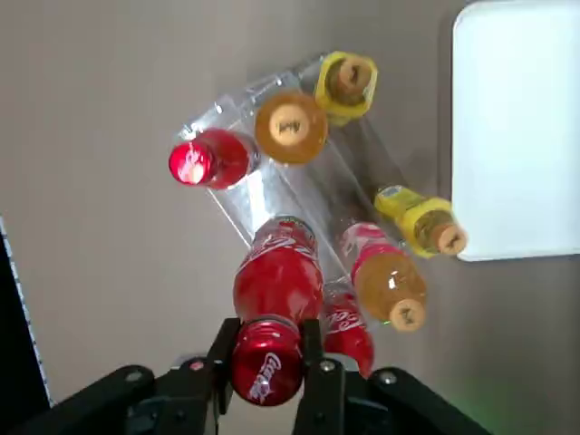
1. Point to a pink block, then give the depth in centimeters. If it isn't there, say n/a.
n/a
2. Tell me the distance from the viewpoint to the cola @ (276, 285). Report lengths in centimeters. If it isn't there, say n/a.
about 17.3 centimetres
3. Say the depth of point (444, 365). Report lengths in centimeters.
about 61.7 centimetres
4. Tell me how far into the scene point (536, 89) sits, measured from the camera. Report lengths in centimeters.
about 51.6 centimetres
